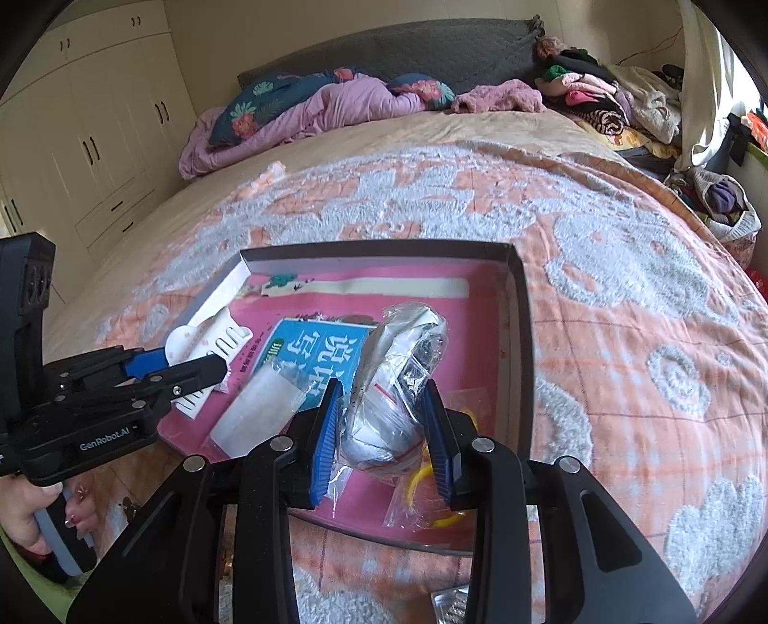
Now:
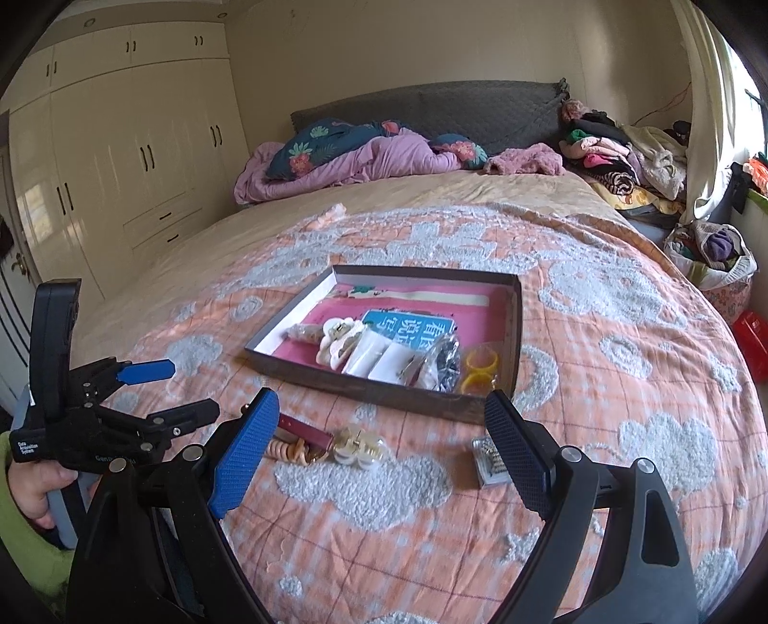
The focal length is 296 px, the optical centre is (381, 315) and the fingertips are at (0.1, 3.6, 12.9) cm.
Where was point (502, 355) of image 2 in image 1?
[494, 401]
